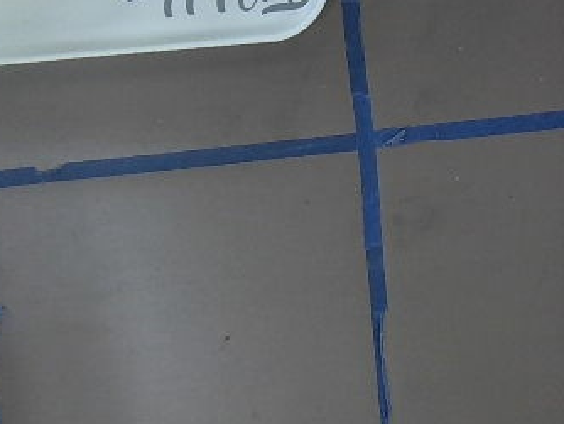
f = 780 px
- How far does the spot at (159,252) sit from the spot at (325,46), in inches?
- 6.0 in
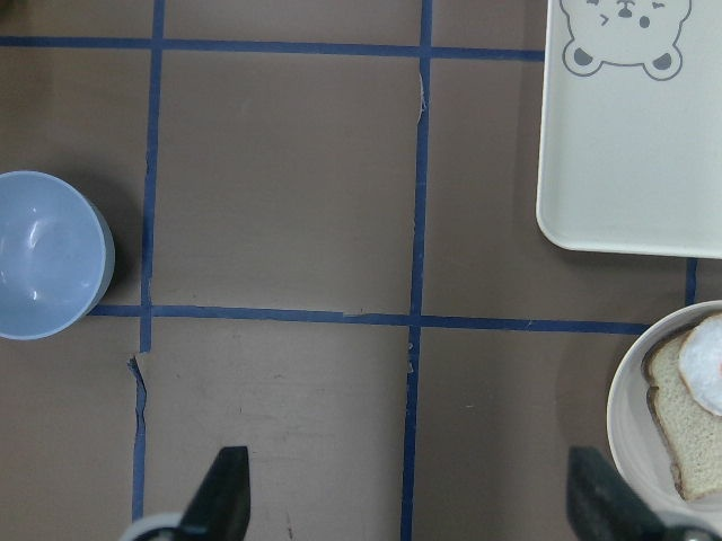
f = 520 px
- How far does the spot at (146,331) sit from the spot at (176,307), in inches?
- 1.4 in
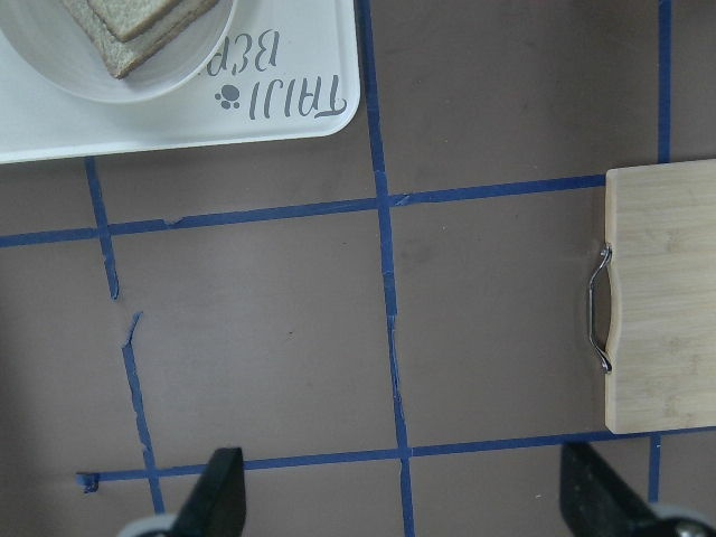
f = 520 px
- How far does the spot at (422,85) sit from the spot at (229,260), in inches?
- 8.7 in
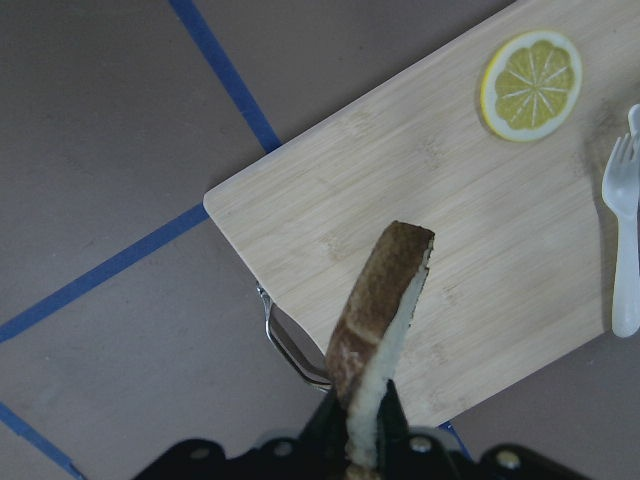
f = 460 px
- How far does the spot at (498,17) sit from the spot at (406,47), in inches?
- 1.9 in
